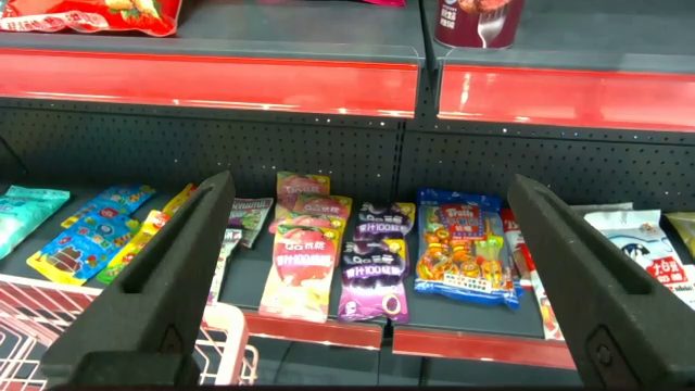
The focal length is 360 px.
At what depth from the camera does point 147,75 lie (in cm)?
29.1

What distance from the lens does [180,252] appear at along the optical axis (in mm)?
89

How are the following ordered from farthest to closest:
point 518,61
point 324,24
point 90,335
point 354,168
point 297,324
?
point 354,168 > point 297,324 > point 324,24 > point 518,61 > point 90,335

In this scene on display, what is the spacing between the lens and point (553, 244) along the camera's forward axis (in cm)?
9.9

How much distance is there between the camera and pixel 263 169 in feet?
2.445

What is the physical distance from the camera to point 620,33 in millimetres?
298

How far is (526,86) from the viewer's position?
0.258m

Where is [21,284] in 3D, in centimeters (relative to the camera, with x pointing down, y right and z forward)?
(8.6, -34.6, 37.0)

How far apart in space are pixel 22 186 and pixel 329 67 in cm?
92.7

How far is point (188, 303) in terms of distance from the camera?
8.9cm

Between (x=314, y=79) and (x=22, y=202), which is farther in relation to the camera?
(x=22, y=202)

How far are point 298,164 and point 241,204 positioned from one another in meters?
0.147

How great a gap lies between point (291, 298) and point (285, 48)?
15.98 inches

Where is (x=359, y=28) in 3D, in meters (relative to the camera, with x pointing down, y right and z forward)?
(-0.156, 0.011, 0.315)

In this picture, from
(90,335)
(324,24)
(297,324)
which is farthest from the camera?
(297,324)

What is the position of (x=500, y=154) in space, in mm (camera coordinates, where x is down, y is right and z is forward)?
(-89, 284, 656)

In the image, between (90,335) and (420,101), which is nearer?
(90,335)

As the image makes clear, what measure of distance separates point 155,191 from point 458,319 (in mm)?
674

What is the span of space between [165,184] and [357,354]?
632 mm

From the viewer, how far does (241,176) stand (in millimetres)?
759

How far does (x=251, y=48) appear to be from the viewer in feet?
0.915

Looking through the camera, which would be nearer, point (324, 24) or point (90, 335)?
point (90, 335)

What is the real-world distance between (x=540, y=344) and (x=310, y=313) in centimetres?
35.4
